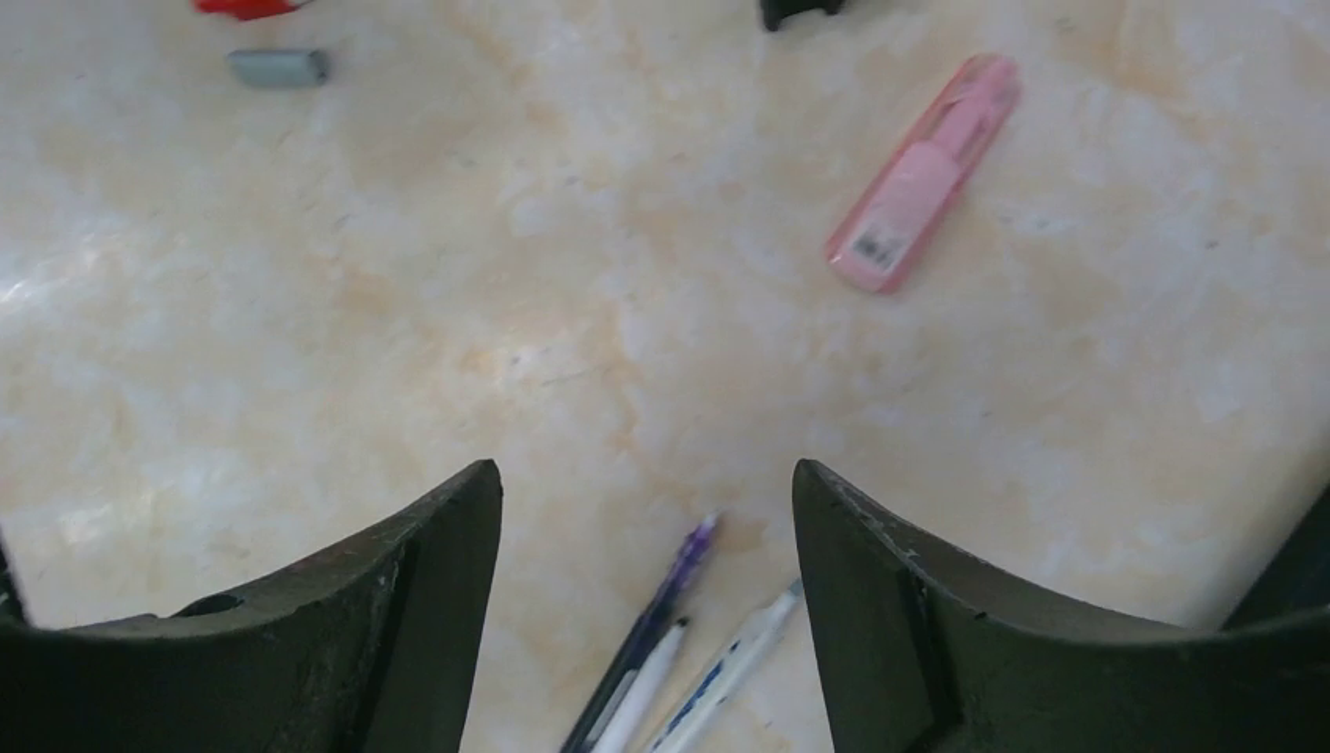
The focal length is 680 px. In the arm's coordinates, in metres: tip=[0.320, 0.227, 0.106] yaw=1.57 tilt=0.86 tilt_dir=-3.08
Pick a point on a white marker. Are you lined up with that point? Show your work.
White marker: at (755, 639)
Spot straight below the gripper: (668, 435)
Gap right in the image ≈ 0.030 m
Gap up in the image ≈ -0.069 m
Image right, in the arm's axes = (cos(yaw), sin(yaw)) = (cos(1.57), sin(1.57)) = (0.001, 1.000)
Image up, in the arm's axes = (-sin(yaw), cos(yaw)) = (-1.000, 0.001)
Move = gap right × image right + gap up × image up = 0.030 × (0.001, 1.000) + (-0.069) × (-1.000, 0.001) = (0.069, 0.030) m
Target = tip + move = (0.320, 0.227) + (0.069, 0.030) = (0.389, 0.257) m
Distance to move = √(0.069² + 0.030²) = 0.075 m
Lined up (within 0.02 m)? 0.075 ≥ 0.02, so no
